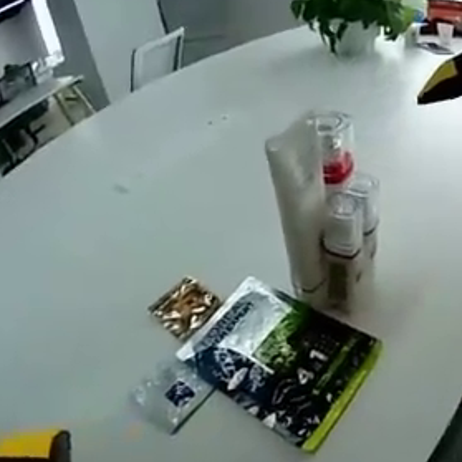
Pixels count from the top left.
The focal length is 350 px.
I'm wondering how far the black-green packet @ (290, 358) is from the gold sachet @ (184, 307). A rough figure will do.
About 13 cm.

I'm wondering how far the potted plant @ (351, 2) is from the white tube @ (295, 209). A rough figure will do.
About 93 cm.

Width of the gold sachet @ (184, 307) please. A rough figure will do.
Just about 6 cm.

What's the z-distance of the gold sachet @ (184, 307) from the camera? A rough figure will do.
Looks like 37 cm.

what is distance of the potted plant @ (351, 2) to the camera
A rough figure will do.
78 cm from the camera.

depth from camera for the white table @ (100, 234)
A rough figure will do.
Somewhere near 49 cm.

